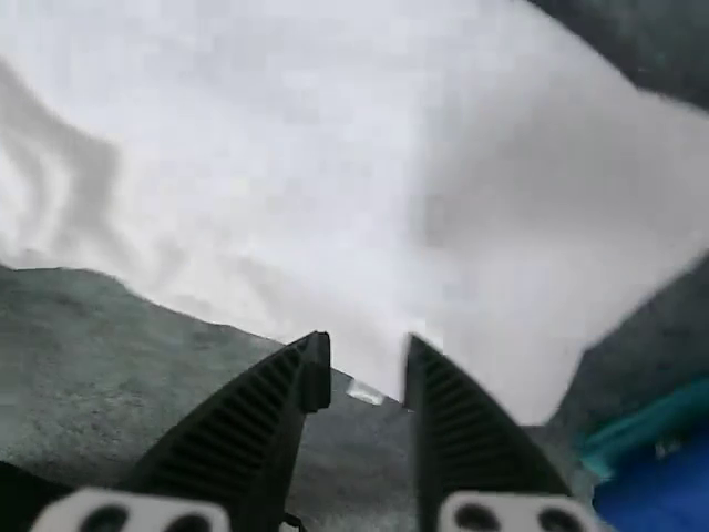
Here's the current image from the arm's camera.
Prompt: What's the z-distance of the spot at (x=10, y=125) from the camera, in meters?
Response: about 0.164 m

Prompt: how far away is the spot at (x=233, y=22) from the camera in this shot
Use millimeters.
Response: about 144 mm

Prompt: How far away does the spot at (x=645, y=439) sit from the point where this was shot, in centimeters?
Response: about 20.4 cm

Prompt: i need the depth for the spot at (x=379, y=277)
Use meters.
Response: about 0.186 m

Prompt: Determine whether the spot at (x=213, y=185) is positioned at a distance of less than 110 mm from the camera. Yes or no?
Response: no

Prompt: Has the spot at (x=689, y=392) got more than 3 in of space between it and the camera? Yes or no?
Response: yes

